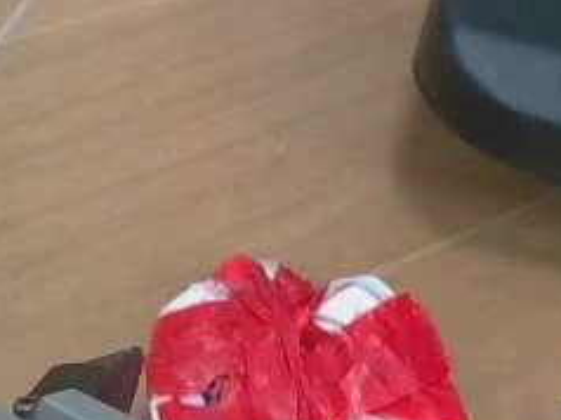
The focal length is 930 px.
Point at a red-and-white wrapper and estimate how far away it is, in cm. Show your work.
Location: (267, 359)
Edges: (152, 349), (446, 356)
Size in the image = sqrt((446 - 152)^2 + (356 - 349)^2) = 294 px
True size: about 7.4 cm
Distance from the camera = focal length * true size / size in the image = 930 * 7.4 / 294 = 23.4 cm
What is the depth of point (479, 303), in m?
0.286
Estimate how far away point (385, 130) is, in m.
0.325
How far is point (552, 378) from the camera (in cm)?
27.3
